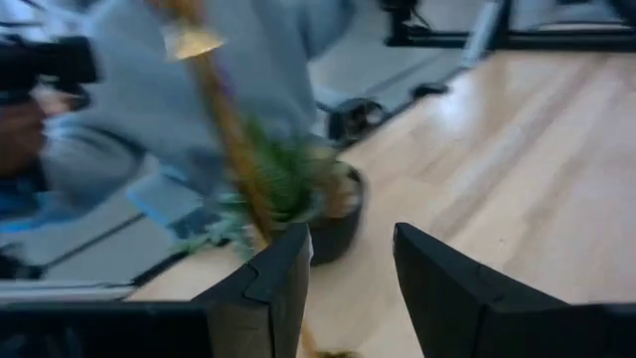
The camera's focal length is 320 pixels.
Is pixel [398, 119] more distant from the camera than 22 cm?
Yes

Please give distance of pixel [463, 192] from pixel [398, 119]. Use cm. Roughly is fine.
19 cm

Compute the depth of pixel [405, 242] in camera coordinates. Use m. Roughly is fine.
0.09 m

